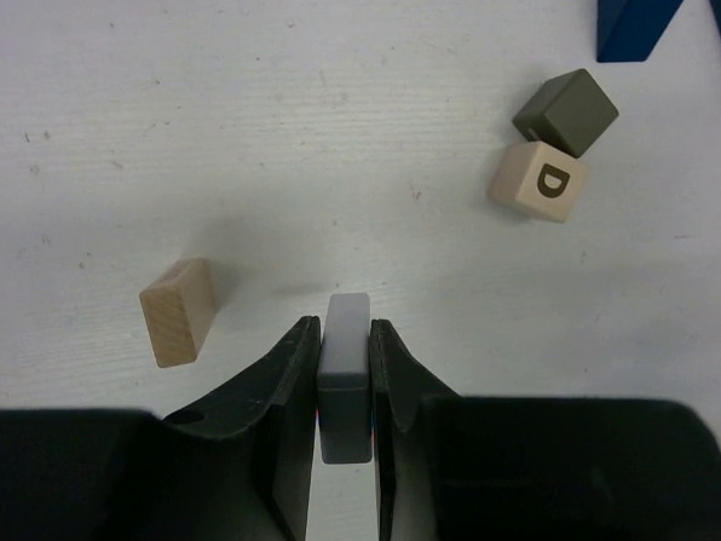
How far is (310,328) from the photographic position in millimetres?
134

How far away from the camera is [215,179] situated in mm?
233

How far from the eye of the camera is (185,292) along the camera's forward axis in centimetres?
18.0

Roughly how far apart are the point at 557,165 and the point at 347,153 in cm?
10.2

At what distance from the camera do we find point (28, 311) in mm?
222

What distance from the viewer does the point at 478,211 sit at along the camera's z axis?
260mm

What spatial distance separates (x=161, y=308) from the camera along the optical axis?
172mm

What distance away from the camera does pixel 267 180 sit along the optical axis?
23.7 cm

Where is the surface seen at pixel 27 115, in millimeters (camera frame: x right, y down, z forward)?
(-147, -68, 208)

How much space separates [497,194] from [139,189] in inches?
7.00

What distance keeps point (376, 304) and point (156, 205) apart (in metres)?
0.123

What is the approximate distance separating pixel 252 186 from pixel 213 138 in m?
0.029

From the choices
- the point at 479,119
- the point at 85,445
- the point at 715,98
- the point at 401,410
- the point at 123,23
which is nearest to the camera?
the point at 85,445

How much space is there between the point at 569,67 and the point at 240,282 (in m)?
0.211

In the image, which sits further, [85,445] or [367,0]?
[367,0]

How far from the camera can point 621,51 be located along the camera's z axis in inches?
9.70

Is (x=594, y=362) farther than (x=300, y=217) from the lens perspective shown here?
Yes

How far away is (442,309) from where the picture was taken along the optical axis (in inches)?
10.53

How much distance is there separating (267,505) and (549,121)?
20.5 centimetres

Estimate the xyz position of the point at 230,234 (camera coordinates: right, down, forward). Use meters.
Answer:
(-0.066, -0.018, 0.239)

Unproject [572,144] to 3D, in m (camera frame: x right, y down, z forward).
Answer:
(0.100, -0.059, 0.221)

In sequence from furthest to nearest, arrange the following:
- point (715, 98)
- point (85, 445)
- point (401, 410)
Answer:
point (715, 98) → point (401, 410) → point (85, 445)

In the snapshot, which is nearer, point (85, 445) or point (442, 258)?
point (85, 445)
